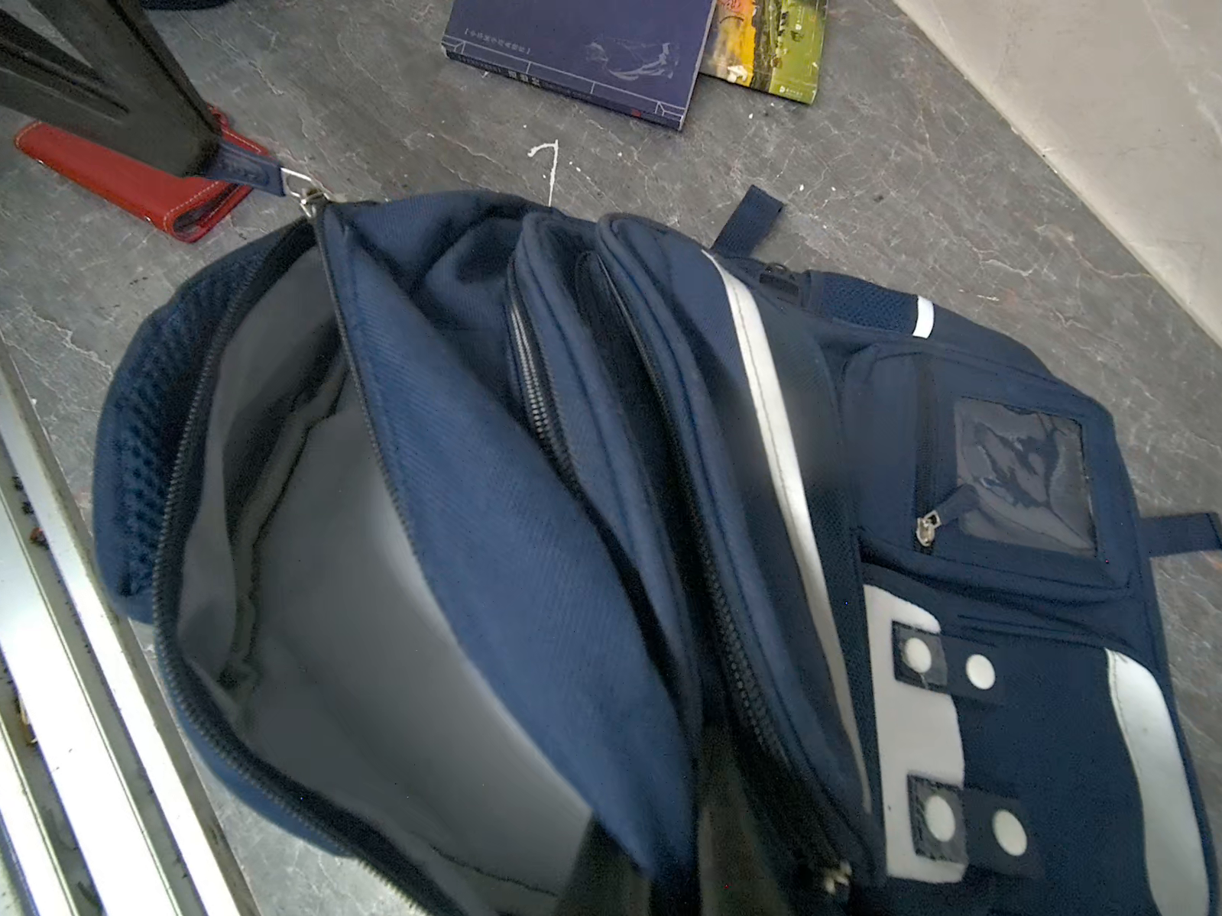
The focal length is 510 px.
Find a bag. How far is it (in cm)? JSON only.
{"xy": [628, 558], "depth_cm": 9.0}
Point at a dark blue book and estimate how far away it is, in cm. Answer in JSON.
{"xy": [613, 52], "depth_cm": 38.5}
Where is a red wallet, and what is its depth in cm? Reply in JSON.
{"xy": [179, 205], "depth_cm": 30.1}
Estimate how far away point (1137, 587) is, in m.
0.27
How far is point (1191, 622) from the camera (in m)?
0.34
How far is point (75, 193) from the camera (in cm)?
30.9
